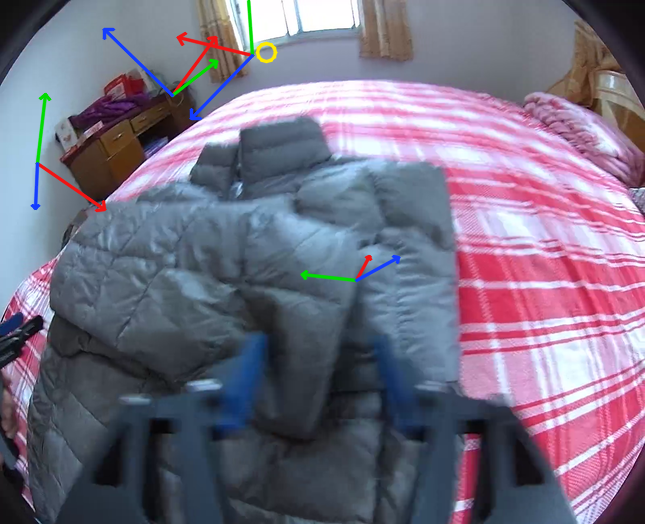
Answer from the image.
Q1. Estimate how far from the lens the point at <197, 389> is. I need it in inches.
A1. 2.6 in

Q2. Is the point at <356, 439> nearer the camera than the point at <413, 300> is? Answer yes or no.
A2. yes

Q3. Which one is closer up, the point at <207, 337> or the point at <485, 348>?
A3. the point at <207, 337>

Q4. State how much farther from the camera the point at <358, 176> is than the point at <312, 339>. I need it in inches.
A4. 3.7 in

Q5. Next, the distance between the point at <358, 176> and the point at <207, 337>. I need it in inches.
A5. 6.9 in

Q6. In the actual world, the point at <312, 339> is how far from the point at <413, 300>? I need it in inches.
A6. 2.6 in

